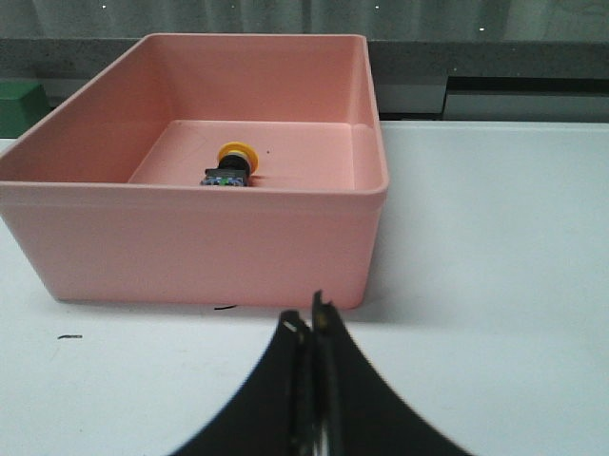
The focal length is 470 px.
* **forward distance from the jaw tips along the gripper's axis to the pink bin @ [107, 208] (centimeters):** 15.5
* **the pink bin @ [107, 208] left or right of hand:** left
